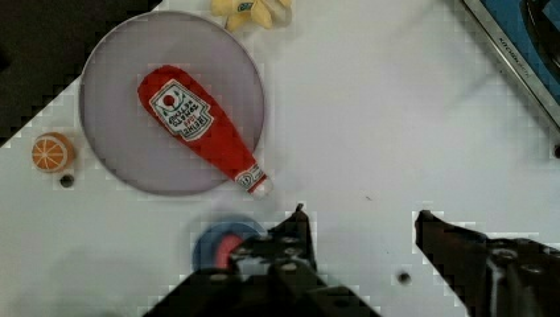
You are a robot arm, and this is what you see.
Q: What's the distance from my viewpoint to the table at pixel (370,112)? Give it in m.
A: About 0.539 m.
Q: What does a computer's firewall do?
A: It monitors network traffic and blocks connections that its rules don't allow.
Q: In this picture, how far from the camera is point (287,168)? Give it in m.
A: About 0.538 m.
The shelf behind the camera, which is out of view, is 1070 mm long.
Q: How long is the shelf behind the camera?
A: The shelf is 1070 mm long.
Q: Give the depth of the plate at pixel (119,145) relative to the camera. Give it in m.
A: About 0.505 m.
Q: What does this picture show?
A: A red ketchup bottle lies on a greyish-purple plate on a white table, with a small orange-slice item, a yellow object and a blue round item nearby, and black gripper jaws at the bottom.
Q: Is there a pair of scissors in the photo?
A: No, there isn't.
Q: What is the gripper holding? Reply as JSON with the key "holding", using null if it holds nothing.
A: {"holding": null}
